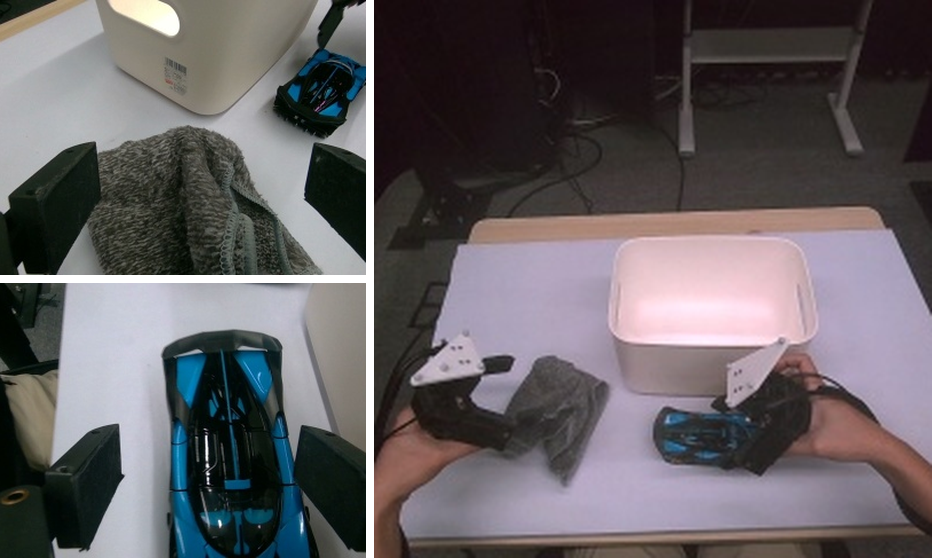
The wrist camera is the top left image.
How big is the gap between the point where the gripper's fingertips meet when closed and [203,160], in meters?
0.041

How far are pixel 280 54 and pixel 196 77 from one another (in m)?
0.159

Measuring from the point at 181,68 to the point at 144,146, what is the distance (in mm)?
84

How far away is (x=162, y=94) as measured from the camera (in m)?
0.278

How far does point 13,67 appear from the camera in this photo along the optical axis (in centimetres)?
31.6

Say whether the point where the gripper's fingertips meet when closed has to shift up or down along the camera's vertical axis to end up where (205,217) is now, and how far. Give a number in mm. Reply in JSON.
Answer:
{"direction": "down", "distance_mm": 30}

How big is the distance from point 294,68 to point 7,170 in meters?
0.344

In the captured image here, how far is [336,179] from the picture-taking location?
84 millimetres

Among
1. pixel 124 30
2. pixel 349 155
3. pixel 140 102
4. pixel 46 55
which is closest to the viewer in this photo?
pixel 349 155

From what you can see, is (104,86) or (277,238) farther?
(104,86)

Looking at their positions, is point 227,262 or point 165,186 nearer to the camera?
point 227,262

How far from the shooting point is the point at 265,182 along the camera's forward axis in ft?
0.731

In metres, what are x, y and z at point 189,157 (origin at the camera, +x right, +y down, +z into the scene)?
(0.004, 0.013, 0.157)

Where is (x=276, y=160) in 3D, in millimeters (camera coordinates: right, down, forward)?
(89, 22, 237)

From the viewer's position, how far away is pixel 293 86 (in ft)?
0.852

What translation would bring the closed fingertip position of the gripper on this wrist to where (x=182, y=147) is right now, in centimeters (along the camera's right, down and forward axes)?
(-0.9, -0.1, 5.9)

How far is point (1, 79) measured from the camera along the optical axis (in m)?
0.302

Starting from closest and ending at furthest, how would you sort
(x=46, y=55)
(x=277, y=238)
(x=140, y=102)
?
(x=277, y=238), (x=140, y=102), (x=46, y=55)

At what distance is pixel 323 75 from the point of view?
0.875ft

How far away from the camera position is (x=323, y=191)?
0.091 meters

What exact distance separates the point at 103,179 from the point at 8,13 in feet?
7.703

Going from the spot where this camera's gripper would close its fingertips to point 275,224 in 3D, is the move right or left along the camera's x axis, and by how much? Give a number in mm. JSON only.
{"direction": "right", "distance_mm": 53}

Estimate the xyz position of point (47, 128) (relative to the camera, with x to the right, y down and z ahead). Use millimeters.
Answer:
(-141, -9, 256)

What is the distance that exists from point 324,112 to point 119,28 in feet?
0.709

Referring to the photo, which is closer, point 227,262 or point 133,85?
point 227,262

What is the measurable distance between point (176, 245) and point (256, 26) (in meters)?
0.180

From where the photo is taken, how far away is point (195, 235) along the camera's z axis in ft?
0.383
